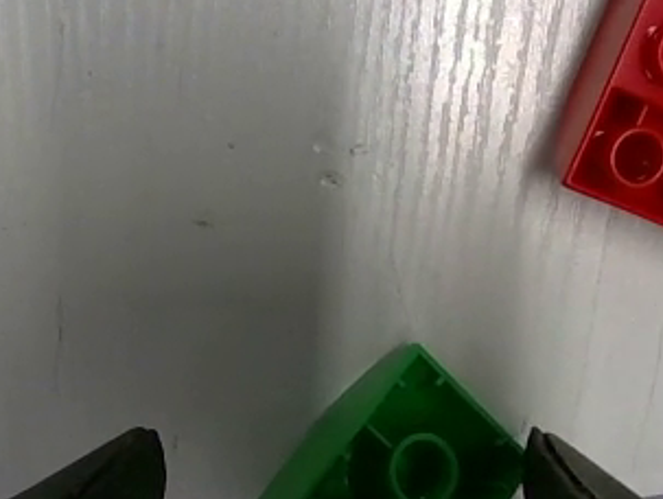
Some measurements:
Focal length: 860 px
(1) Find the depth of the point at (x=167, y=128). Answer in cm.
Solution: 14.7 cm
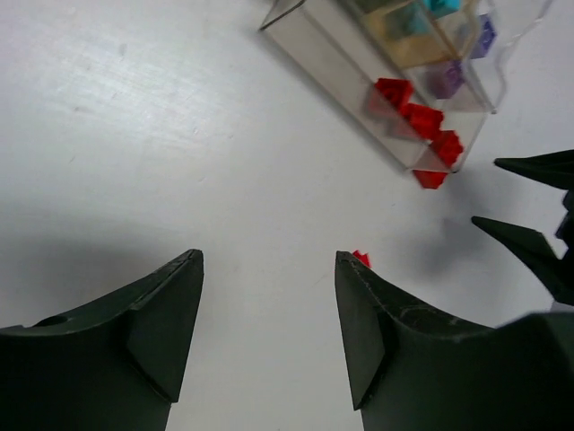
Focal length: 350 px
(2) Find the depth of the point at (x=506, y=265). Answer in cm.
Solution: 54.1 cm
